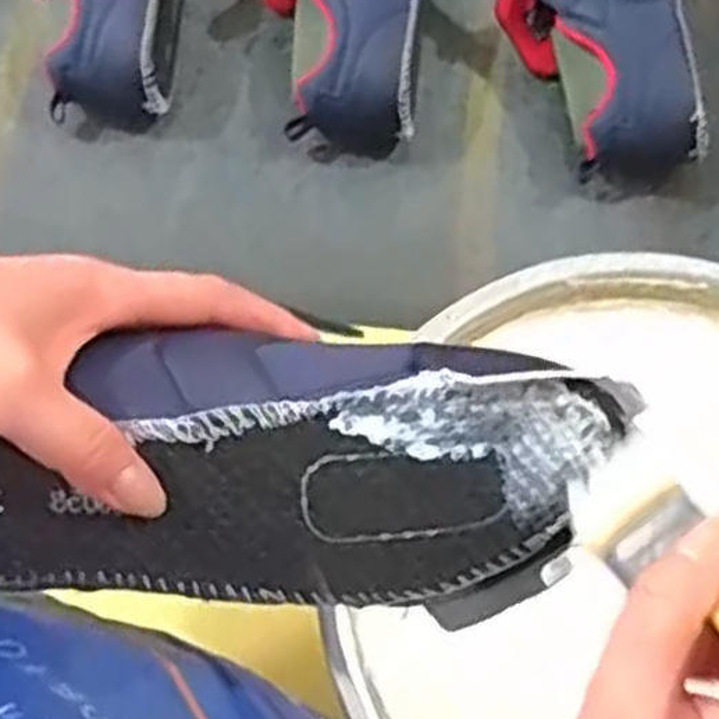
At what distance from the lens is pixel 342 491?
0.348 m

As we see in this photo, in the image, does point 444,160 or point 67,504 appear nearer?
point 67,504

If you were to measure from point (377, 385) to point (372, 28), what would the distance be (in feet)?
1.475

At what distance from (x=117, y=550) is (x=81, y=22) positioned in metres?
0.504

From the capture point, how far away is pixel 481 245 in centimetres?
74.9

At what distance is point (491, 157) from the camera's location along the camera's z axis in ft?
2.529

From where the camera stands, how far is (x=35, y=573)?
0.353 m

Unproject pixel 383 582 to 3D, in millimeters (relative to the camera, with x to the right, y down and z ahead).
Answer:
(8, 77, 359)

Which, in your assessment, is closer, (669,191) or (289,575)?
(289,575)

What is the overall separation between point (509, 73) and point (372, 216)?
0.160 meters

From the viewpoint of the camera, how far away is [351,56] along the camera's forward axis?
2.374ft

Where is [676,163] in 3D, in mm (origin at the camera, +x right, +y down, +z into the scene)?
(230, -142, 758)

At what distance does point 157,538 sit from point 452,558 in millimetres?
102

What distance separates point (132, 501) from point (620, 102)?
504mm

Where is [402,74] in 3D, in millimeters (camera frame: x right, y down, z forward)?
(30, -195, 717)

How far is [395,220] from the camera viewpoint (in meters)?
0.748

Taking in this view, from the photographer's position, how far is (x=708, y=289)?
583mm

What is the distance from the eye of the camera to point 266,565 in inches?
14.00

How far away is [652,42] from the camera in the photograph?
0.716 metres

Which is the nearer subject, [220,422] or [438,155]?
[220,422]

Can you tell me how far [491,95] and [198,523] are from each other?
1.743ft
